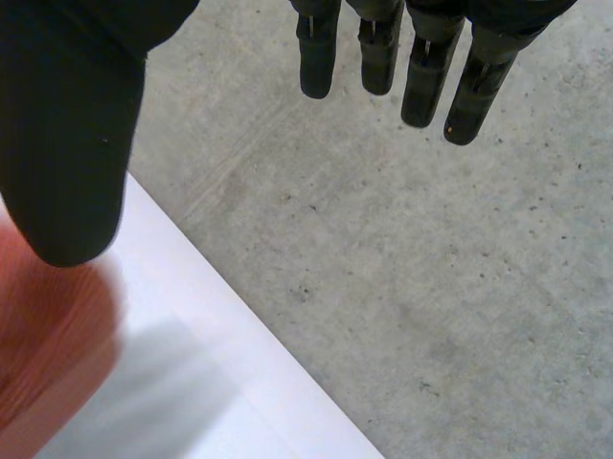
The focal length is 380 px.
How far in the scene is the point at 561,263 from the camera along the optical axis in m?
0.47

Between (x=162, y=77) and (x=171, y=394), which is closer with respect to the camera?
(x=171, y=394)

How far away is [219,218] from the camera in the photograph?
1.845 feet

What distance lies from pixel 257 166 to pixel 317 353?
28.0 centimetres

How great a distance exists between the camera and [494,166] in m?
0.49

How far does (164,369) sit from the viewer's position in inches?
12.67

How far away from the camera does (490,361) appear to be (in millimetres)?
482

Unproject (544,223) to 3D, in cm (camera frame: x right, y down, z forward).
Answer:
(30.7, -0.4, 47.7)

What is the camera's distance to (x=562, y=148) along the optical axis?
47.6 centimetres

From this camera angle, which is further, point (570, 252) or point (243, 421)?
point (570, 252)

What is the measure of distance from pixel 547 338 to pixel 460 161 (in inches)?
9.85

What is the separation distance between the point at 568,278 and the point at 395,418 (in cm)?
28.6

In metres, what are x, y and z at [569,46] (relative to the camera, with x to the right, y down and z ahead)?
(0.341, -0.231, 0.479)

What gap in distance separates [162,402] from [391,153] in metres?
0.40

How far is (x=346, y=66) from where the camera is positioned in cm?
53.4

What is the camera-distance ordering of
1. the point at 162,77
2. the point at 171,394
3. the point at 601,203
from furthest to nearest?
the point at 162,77, the point at 601,203, the point at 171,394

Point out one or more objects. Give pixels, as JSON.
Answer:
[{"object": "towel", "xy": [42, 335]}]

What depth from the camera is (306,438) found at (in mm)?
409
